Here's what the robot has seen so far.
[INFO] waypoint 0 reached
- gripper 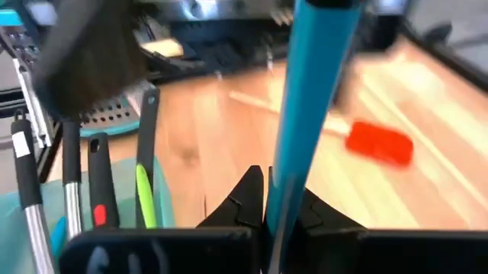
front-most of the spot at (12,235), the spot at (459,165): the spot at (12,235)
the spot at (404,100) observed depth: 41.2 cm
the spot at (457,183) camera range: 30.9 cm
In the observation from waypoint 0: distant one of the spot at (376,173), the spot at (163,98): the spot at (163,98)
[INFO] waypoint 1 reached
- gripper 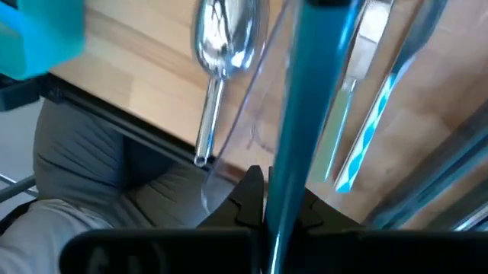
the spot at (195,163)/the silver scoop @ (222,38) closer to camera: the silver scoop @ (222,38)
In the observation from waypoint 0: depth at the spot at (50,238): 26.8 cm
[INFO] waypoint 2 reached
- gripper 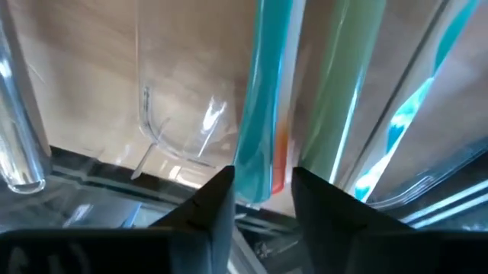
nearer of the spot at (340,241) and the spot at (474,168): the spot at (340,241)
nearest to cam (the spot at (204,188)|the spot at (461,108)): the spot at (204,188)
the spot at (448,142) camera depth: 12.3 cm
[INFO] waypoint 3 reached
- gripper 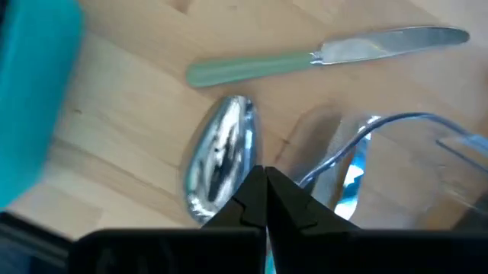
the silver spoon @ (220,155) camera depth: 20.3 cm
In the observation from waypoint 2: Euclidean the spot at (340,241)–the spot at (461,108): 9.3 cm
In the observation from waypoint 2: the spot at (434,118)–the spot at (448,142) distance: 2.1 cm
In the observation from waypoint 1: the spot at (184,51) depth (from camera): 23.7 cm
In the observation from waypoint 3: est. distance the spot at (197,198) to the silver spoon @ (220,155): 4.3 cm
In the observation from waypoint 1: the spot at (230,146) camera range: 27.0 cm
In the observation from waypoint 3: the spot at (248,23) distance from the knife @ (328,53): 6.5 cm
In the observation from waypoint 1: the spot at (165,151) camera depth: 29.1 cm
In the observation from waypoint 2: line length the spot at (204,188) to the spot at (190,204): 1.2 cm
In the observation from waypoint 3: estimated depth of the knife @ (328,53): 18.9 cm
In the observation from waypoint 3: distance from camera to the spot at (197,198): 21.0 cm
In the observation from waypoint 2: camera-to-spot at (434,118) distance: 11.3 cm
